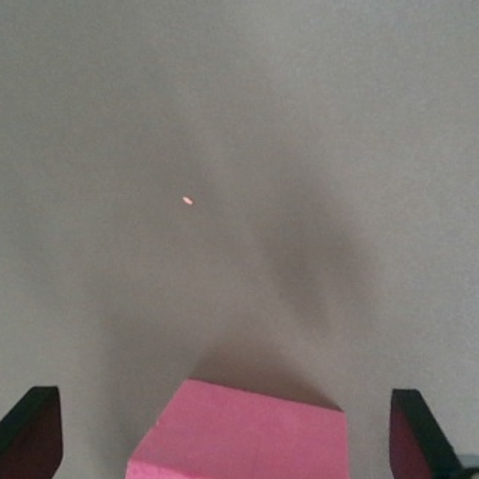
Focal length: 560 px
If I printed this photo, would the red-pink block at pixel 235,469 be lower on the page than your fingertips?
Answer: Yes.
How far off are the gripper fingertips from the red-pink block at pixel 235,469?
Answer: The red-pink block at pixel 235,469 is 1.7 cm away.
